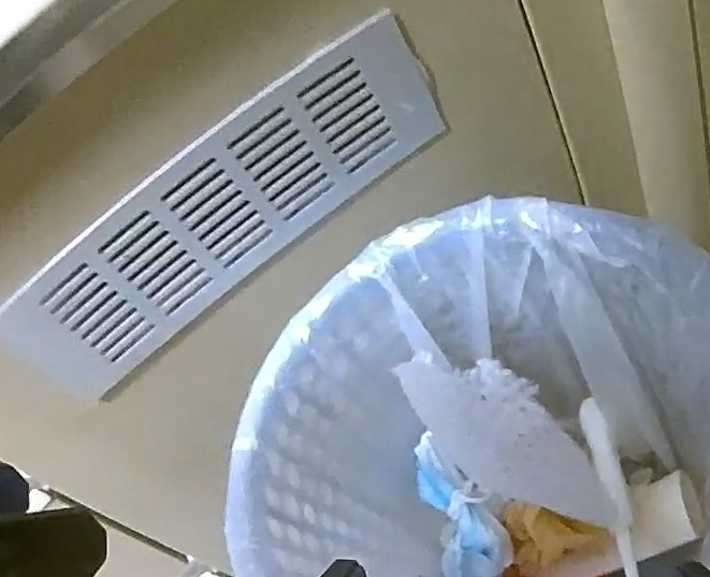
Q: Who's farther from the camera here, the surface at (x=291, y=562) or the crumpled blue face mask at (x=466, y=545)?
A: My answer is the crumpled blue face mask at (x=466, y=545).
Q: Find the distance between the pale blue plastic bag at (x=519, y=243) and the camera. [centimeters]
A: The camera is 37.9 centimeters from the pale blue plastic bag at (x=519, y=243).
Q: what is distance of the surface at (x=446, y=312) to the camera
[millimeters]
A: Estimated at 417 millimeters.
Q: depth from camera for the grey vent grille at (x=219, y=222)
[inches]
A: Its depth is about 14.7 inches.
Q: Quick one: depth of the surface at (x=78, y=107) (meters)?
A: About 0.304 meters.
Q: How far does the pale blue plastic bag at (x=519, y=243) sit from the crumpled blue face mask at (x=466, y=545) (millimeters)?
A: Best guess: 171 millimeters.
